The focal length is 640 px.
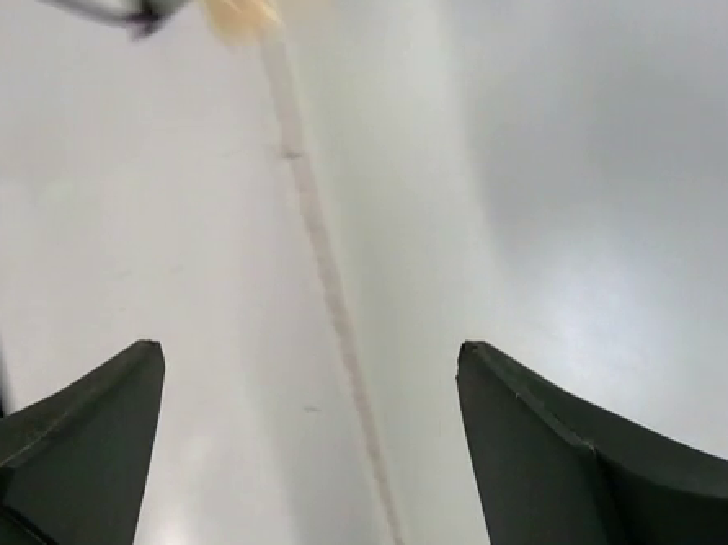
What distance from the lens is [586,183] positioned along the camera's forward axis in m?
0.29

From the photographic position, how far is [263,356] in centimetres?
44.5

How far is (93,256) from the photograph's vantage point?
57.8 cm

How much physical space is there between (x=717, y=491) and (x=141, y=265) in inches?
20.16

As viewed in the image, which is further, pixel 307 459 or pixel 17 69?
pixel 17 69

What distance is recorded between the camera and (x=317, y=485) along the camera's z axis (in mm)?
434

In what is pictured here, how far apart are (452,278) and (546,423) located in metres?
0.24

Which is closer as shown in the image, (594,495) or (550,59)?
(594,495)

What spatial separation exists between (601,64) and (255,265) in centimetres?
24.9

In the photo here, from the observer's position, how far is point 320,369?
16.17 inches

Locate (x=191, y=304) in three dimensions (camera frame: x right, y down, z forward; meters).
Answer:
(-0.133, 0.025, 0.489)

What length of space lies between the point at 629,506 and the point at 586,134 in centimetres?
23.6

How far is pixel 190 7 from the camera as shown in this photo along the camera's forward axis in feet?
1.40

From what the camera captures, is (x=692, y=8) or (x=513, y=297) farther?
(x=513, y=297)

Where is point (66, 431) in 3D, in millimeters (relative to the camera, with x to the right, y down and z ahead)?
(-43, 23, 90)

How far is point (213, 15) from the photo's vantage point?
18.0 centimetres

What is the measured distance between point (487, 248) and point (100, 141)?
37.0 centimetres

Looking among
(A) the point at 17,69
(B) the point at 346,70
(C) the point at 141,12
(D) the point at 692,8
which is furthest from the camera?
(A) the point at 17,69

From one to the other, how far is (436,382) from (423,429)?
0.106ft

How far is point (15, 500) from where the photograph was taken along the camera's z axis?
0.245 ft

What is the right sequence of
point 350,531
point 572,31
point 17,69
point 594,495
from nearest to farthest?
point 594,495 < point 572,31 < point 350,531 < point 17,69

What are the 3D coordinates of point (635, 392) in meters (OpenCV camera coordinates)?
(0.119, 0.053, 0.290)

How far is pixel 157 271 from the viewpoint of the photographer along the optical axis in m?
0.51
